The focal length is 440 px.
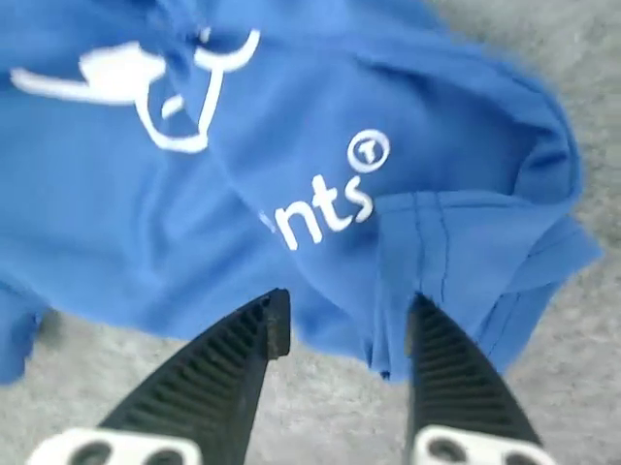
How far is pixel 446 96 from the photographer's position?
0.136 meters

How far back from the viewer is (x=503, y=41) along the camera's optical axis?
13.4 cm

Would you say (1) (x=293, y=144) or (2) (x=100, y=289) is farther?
(2) (x=100, y=289)

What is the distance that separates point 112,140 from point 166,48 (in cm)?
4.0

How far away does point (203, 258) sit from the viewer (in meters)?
0.169

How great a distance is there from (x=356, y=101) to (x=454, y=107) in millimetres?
31

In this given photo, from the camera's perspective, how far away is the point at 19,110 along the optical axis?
0.147 meters

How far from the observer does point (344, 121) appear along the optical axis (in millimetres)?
136

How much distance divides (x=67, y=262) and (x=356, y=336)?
11.5 centimetres

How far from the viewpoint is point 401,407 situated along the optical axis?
0.703ft

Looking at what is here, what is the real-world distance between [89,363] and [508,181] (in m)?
0.200

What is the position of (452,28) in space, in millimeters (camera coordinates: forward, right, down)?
(133, 40, -62)

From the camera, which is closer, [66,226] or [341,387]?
[66,226]

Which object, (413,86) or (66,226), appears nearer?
(413,86)

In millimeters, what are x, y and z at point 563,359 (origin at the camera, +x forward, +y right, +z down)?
(194, 108, 56)

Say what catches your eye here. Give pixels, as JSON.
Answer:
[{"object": "bunched sleeve", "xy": [456, 263]}]

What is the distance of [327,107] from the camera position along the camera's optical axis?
0.439 ft

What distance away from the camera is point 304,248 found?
5.91 inches
